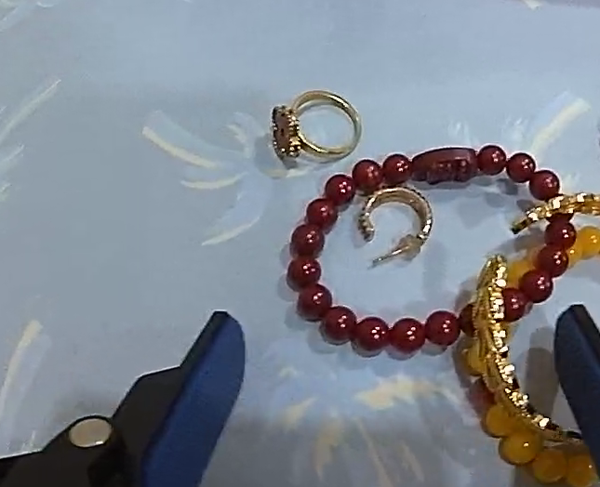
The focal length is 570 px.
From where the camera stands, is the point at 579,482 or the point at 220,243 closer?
the point at 579,482

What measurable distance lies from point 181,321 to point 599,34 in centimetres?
15.6

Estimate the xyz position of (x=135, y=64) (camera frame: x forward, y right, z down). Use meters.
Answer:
(0.171, -0.054, -0.055)

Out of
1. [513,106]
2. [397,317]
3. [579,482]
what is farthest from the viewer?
[513,106]

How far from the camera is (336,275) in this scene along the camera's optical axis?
0.442 feet

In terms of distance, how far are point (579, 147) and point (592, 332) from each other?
6.7 cm

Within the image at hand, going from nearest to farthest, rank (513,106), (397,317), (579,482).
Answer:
(579,482) < (397,317) < (513,106)

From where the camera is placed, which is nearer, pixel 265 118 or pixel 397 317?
pixel 397 317

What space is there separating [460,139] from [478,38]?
4.1 cm

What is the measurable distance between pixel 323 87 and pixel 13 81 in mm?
107

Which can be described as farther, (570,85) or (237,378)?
(570,85)

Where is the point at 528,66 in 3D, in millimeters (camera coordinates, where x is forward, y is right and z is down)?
(157, 69, -53)

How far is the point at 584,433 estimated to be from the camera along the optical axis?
93 mm

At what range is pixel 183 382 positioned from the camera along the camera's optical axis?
9.6 centimetres

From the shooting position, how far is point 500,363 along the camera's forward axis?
11.4 centimetres

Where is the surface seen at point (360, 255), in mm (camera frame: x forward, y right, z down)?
(137, 14, 3)

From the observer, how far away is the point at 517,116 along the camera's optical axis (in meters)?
0.150

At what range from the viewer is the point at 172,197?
0.148m

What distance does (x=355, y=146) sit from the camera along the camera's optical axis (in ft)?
0.492

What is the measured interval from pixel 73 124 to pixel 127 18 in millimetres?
46

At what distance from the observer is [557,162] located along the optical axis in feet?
0.467

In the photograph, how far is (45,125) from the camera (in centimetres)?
16.3

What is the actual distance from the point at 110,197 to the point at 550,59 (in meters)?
0.136
